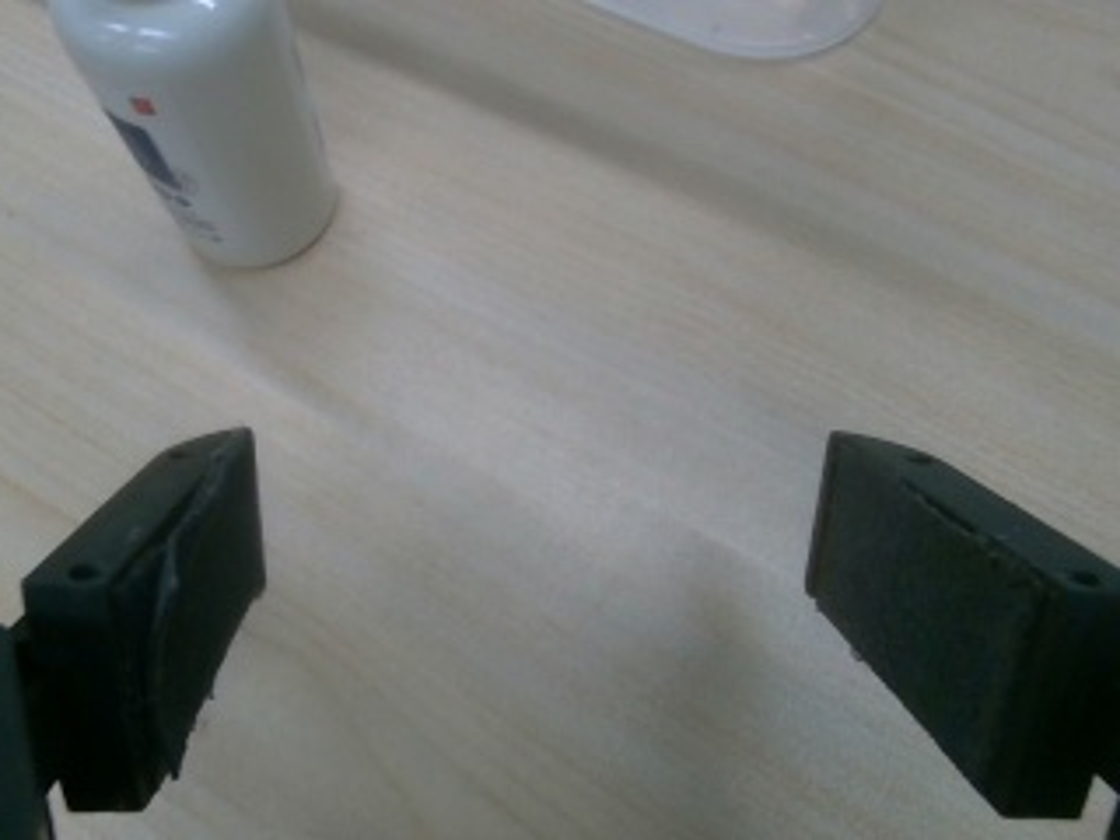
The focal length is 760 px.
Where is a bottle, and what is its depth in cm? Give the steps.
Location: (208, 120)
Edges: (127, 142), (310, 92)
Size in pixels = sqrt((310 - 127)**2 + (142 - 92)**2) = 190 px
Real size ~ 2.9 cm
Depth = focal length * real size / size in pixels = 760 * 2.9 / 190 = 11.6 cm
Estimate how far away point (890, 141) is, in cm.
14.8
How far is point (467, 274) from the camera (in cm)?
14.1
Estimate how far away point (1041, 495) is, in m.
0.123
